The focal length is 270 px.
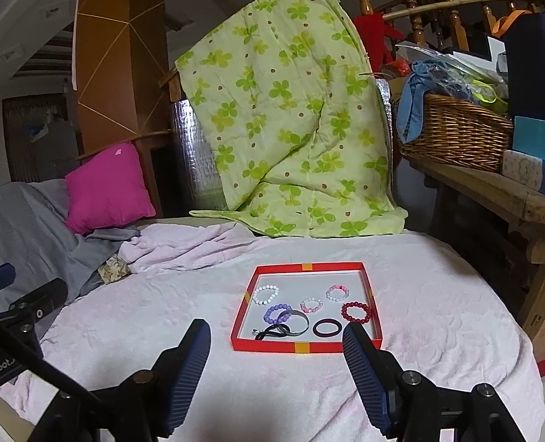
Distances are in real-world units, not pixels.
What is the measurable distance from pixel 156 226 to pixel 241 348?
26.76 inches

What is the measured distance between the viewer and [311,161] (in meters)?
1.09

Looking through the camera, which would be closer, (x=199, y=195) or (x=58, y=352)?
(x=58, y=352)

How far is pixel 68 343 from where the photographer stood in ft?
1.55

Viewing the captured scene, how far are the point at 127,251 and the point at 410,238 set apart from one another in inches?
37.99

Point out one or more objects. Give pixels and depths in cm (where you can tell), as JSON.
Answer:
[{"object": "white bead bracelet", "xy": [265, 294]}, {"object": "dark ring bangle", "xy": [327, 329]}, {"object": "shallow red-rimmed tray", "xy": [309, 348], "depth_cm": 40.9}, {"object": "purple bead bracelet", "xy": [279, 313]}, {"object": "dark red bead bracelet", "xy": [355, 311]}, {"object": "pale pink blanket", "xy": [314, 391], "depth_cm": 33.9}]

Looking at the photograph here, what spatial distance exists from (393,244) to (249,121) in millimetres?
755

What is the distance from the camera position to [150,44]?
104.8 centimetres

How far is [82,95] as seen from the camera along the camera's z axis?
0.99 m

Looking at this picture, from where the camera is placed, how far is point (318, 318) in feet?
1.62

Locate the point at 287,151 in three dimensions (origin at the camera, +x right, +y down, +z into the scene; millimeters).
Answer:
(63, -290, 1098)

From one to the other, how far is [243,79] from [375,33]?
0.62 meters

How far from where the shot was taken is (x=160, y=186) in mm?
1185

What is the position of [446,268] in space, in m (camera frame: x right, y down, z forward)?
(0.465, 0.115, 0.604)

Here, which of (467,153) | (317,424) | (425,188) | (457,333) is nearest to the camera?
(317,424)

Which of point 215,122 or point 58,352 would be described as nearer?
point 58,352

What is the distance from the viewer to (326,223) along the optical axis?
0.96m

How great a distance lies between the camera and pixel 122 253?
0.85m
